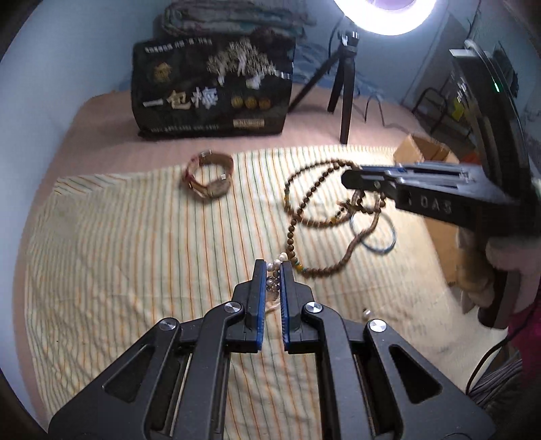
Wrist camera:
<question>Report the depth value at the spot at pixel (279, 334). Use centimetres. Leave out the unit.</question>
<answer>16.1</answer>
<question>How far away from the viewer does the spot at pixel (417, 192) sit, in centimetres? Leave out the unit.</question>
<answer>8.9</answer>
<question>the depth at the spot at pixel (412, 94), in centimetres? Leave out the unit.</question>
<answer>151.1</answer>
